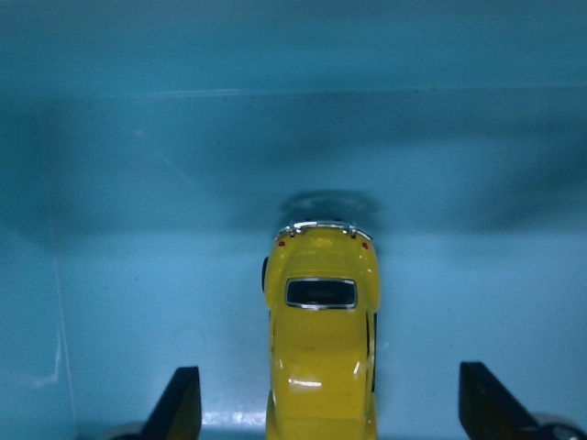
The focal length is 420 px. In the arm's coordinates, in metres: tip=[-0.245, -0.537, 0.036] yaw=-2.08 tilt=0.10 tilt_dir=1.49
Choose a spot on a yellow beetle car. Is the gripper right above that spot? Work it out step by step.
Yellow beetle car: at (323, 348)
Going straight down, the gripper lands at: (327, 375)
Error right in the image ≈ -0.001 m
Error up in the image ≈ 0.011 m
Image right, in the arm's axes = (cos(yaw), sin(yaw)) = (cos(-2.08), sin(-2.08)) = (-0.487, -0.873)
Image up, in the arm's axes = (-sin(yaw), cos(yaw)) = (0.873, -0.487)
Move = error right × image right + error up × image up = -0.001 × (-0.487, -0.873) + 0.011 × (0.873, -0.487) = (0.010, -0.004) m
New position = tip + move = (-0.245, -0.537) + (0.010, -0.004) = (-0.235, -0.541) m
Length of the move = √(0.010² + (-0.004)²) = 0.011 m
Lined up (within 0.02 m)? 0.011 < 0.02, so yes
